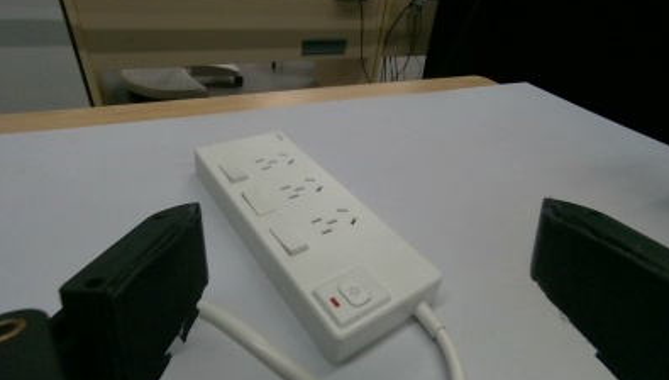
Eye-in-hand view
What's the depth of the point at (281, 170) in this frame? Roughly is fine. 31cm
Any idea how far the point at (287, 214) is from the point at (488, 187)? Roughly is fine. 22cm
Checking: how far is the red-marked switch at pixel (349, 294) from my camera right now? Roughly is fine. 21cm
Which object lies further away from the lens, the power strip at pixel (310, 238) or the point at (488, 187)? the point at (488, 187)
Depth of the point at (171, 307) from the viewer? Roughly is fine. 8cm
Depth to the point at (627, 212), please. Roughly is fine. 36cm
